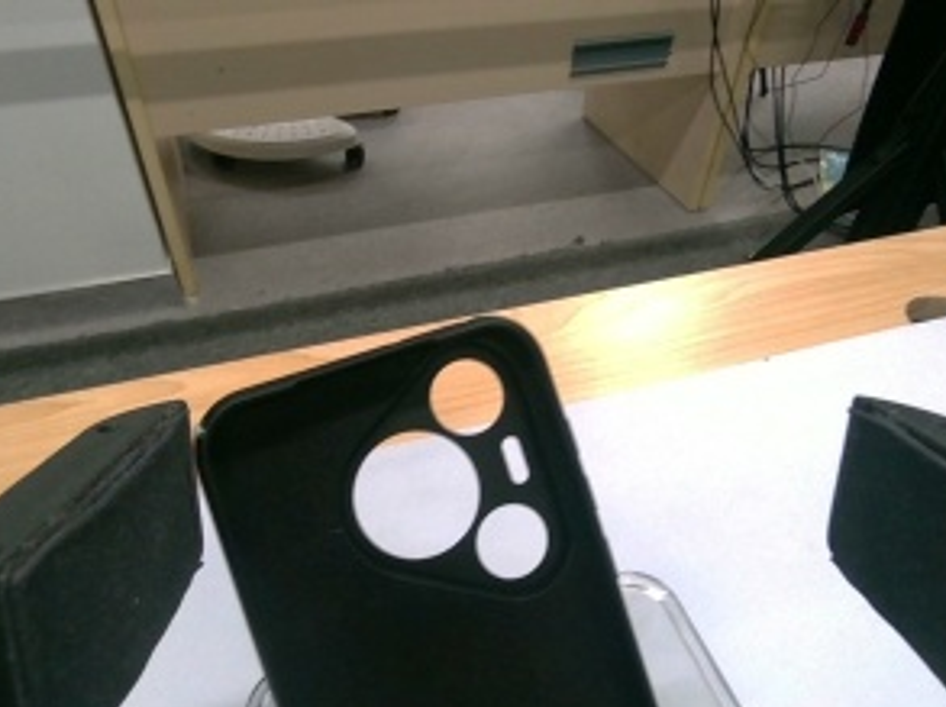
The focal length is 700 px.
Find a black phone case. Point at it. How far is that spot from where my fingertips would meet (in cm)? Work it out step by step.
Where the fingertips would meet: at (500, 433), depth ≈ 11.4 cm
Black phone case: at (447, 669), depth ≈ 15.6 cm
Ahead = object depth - fingertip depth = 15.6 - 11.4 = 4.2 cm
Right of the fingertips ≈ -0.8 cm
Down from the fingertips ≈ 5.5 cm
Distance = sqrt(ahead^2 + right^2 + down^2) = sqrt(4.2^2 + (-0.8)^2 + 5.5^2) = 7.0 cm
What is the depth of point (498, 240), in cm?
157.3
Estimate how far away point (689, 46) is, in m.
1.383
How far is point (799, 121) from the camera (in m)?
1.695
